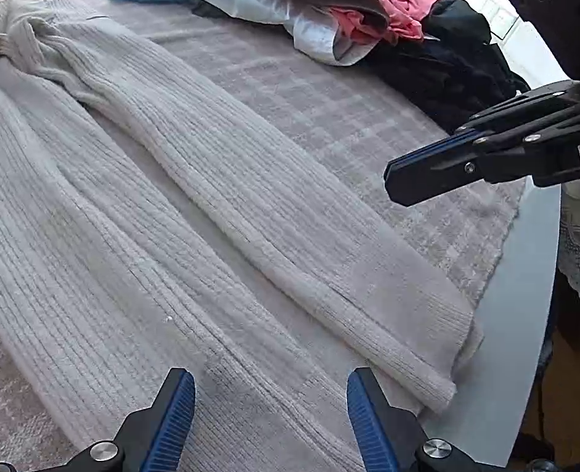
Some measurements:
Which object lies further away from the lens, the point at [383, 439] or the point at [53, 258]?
the point at [53, 258]
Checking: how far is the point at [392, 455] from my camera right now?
about 7.5 cm
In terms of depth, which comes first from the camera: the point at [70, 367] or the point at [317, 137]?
the point at [70, 367]
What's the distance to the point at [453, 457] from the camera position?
about 7.0 cm
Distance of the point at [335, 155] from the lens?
about 27.2 cm
